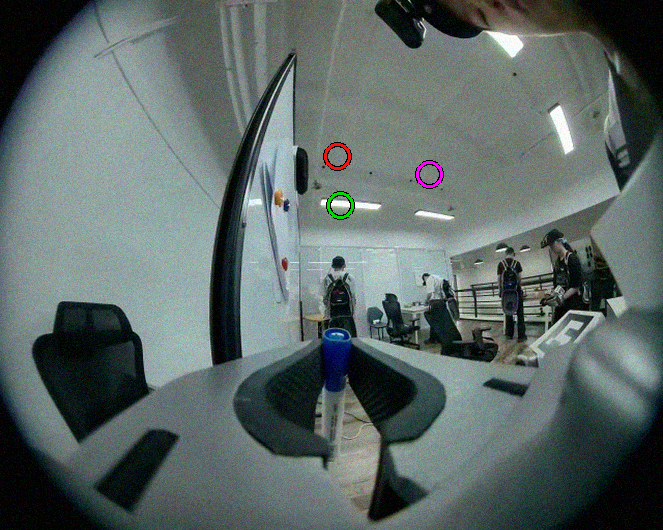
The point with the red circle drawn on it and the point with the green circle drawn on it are 3.4 feet apart.
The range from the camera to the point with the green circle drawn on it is 9.7 feet.
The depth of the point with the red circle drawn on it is 9.2 feet.
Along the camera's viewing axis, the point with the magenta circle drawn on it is 10.1 feet out.
